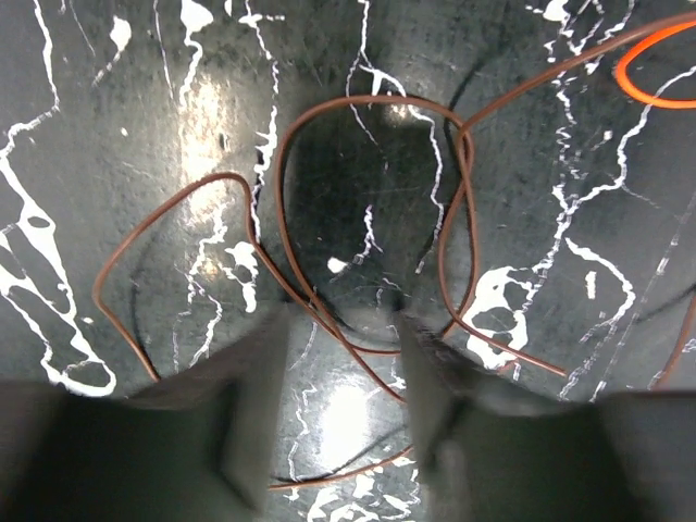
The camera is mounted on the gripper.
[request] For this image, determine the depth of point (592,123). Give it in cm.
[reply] I'd say 12.7 centimetres.
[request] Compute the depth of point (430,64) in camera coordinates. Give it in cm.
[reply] The depth is 11.9 centimetres.
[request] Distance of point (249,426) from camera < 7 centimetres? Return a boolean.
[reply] False
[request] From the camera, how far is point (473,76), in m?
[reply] The depth is 0.121 metres.
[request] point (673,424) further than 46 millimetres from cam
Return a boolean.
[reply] False
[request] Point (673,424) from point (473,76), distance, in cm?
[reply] ~11.0 centimetres
